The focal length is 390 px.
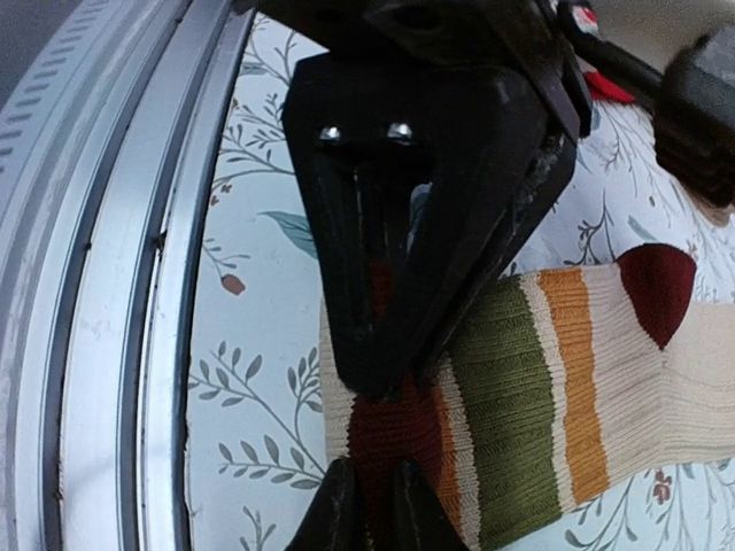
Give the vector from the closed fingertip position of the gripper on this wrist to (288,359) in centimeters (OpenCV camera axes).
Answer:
(-2.6, -2.6, 2.3)

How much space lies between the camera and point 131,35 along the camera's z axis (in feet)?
0.53

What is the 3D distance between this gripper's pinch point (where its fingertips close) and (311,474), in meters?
0.02

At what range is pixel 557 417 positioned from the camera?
0.367ft

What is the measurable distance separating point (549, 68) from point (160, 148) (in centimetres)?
14.1

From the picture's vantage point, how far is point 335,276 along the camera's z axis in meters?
0.10

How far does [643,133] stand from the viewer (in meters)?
0.23

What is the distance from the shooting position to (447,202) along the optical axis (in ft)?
0.23

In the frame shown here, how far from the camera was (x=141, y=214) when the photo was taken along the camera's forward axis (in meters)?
0.12

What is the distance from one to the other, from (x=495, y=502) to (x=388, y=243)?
83 mm

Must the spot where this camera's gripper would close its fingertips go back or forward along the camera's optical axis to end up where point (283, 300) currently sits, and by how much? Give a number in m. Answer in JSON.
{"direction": "forward", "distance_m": 0.030}

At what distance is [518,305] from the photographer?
4.66 inches

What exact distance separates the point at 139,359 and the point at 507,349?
11.5 cm

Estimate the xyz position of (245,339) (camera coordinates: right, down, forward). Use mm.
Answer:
(-38, 20, 116)

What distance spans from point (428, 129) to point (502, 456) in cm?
9.2

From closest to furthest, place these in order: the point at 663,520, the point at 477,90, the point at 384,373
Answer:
the point at 477,90 < the point at 384,373 < the point at 663,520

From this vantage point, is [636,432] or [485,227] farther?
[636,432]

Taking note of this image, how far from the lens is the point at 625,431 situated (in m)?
0.11

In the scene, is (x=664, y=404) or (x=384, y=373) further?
(x=664, y=404)

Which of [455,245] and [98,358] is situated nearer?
[455,245]

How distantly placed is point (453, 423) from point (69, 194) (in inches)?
6.32

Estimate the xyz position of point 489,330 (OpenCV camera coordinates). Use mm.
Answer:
(37, 17, 116)

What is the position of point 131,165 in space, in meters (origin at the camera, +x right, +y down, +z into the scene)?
(-0.095, -0.043, 0.132)

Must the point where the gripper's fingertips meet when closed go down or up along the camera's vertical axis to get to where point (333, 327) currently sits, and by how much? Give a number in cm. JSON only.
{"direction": "up", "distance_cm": 3.8}

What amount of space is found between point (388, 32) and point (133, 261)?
0.361 ft

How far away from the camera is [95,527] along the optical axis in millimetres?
80

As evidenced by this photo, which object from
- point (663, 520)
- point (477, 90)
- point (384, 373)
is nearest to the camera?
point (477, 90)
